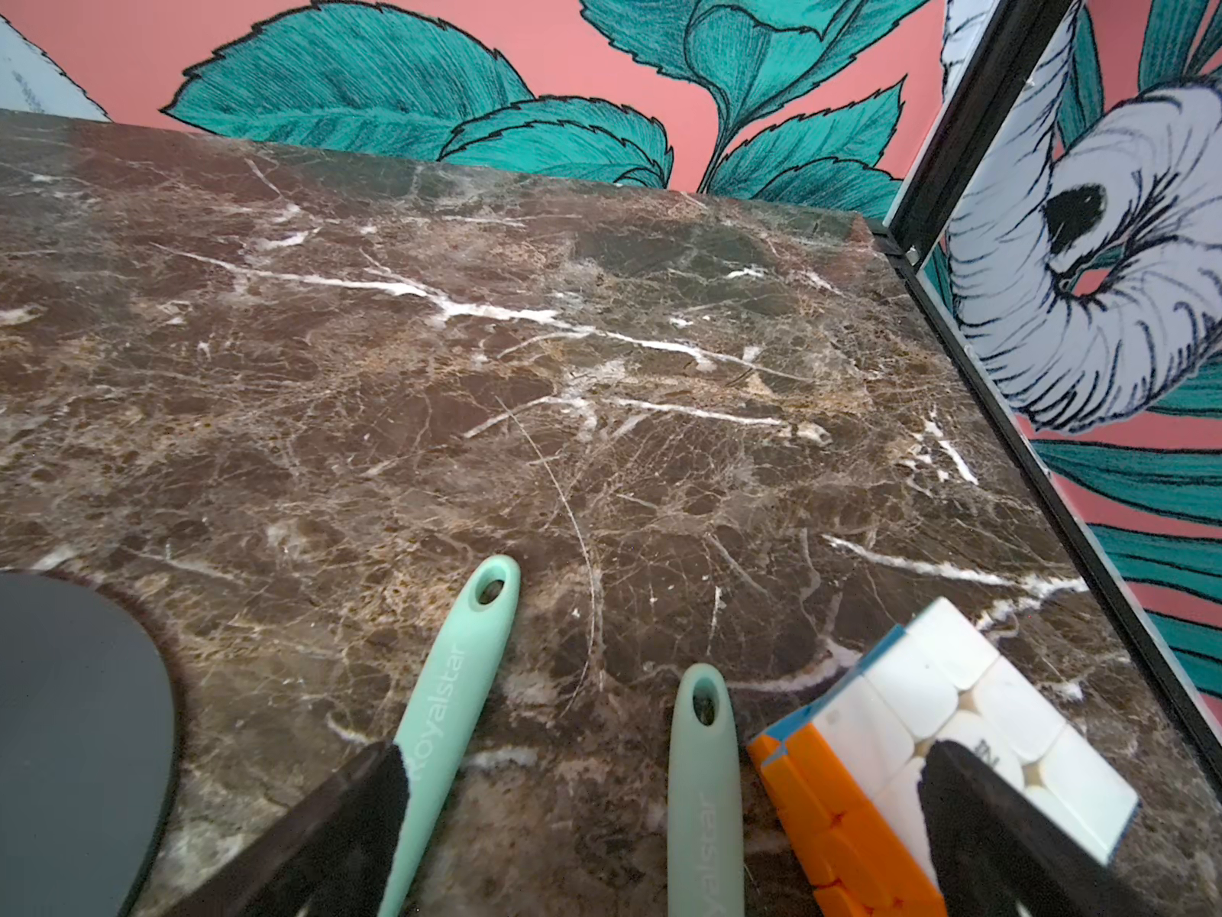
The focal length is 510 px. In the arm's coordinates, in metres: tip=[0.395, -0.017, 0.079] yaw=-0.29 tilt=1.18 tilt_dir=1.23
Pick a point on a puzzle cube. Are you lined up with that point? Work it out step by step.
Puzzle cube: pixel (965, 691)
Where the gripper would land if lowered straight down: (629, 828)
Offset right in the image ~ 0.075 m
Offset up in the image ~ 0.020 m
Image right, in the arm's axes = (cos(yaw), sin(yaw)) = (cos(-0.29), sin(-0.29)) = (0.958, -0.286)
Image up, in the arm's axes = (-sin(yaw), cos(yaw)) = (0.286, 0.958)
Move = offset right * image right + offset up * image up = 0.075 * (0.958, -0.286) + 0.020 * (0.286, 0.958) = (0.078, -0.002) m
New position = tip + move = (0.395, -0.017) + (0.078, -0.002) = (0.473, -0.019) m
Length of the move = sqrt(0.078**2 + (-0.002)**2) = 0.078 m
Lined up (within 0.02 m)? 0.078 >= 0.02, so no
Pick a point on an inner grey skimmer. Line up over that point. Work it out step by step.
Inner grey skimmer: pixel (451, 697)
Where the gripper would land if lowered straight down: (629, 828)
Offset right in the image ~ -0.054 m
Offset up in the image ~ 0.026 m
Image right, in the arm's axes = (cos(yaw), sin(yaw)) = (cos(-0.29), sin(-0.29)) = (0.958, -0.286)
Image up, in the arm's axes = (-sin(yaw), cos(yaw)) = (0.286, 0.958)
Move = offset right * image right + offset up * image up = -0.054 * (0.958, -0.286) + 0.026 * (0.286, 0.958) = (-0.044, 0.040) m
New position = tip + move = (0.395, -0.017) + (-0.044, 0.040) = (0.351, 0.023) m
Length of the move = sqrt((-0.044)**2 + 0.040**2) = 0.059 m
Lined up before moving (within 0.02 m)? 0.059 >= 0.02, so no
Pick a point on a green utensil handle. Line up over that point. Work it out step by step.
Green utensil handle: pixel (702, 803)
Where the gripper would land if lowered straight down: (629, 828)
Offset right in the image ~ 0.019 m
Offset up in the image ~ 0.004 m
Image right, in the arm's axes = (cos(yaw), sin(yaw)) = (cos(-0.29), sin(-0.29)) = (0.958, -0.286)
Image up, in the arm's axes = (-sin(yaw), cos(yaw)) = (0.286, 0.958)
Move = offset right * image right + offset up * image up = 0.019 * (0.958, -0.286) + 0.004 * (0.286, 0.958) = (0.019, -0.002) m
New position = tip + move = (0.395, -0.017) + (0.019, -0.002) = (0.414, -0.019) m
Length of the move = sqrt(0.019**2 + (-0.002)**2) = 0.019 m
Lined up before moving (within 0.02 m)? 0.019 < 0.02, so yes
